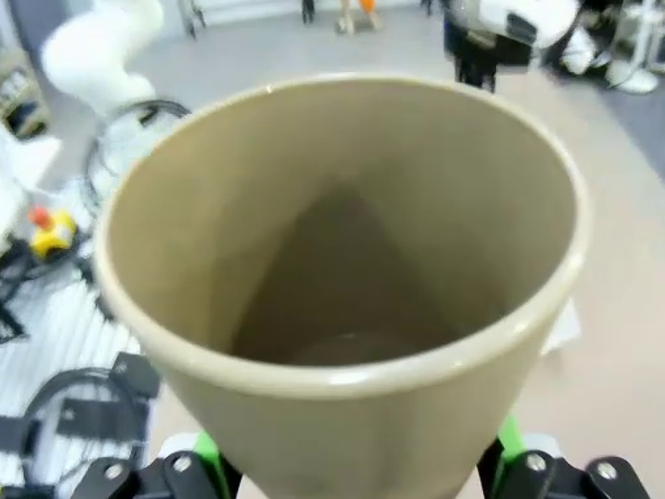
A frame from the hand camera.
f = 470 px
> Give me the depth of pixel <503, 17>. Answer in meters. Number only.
0.35
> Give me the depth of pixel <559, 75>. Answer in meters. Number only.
2.64
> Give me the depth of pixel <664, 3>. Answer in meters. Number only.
2.25
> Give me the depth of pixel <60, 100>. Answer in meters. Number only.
3.39
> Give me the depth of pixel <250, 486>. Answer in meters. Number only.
0.38
